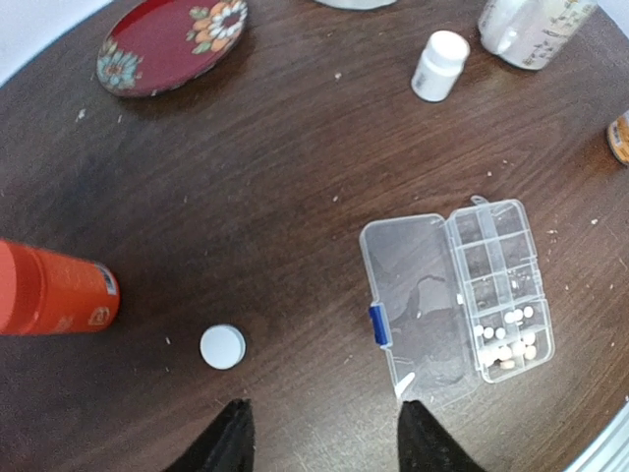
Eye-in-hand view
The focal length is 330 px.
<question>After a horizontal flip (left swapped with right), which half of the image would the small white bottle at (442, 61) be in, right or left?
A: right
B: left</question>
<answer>B: left</answer>
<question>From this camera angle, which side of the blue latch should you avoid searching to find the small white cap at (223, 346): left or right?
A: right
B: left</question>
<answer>A: right</answer>
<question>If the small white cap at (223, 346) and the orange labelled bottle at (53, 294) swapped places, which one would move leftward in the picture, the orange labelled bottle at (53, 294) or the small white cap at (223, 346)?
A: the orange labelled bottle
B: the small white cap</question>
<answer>B: the small white cap</answer>
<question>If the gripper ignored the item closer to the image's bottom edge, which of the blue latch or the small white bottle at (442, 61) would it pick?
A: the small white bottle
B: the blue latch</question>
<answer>A: the small white bottle</answer>
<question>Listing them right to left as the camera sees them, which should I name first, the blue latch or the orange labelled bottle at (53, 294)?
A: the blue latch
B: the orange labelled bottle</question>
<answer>A: the blue latch</answer>
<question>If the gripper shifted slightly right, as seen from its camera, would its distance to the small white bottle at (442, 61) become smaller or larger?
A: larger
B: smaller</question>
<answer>B: smaller</answer>
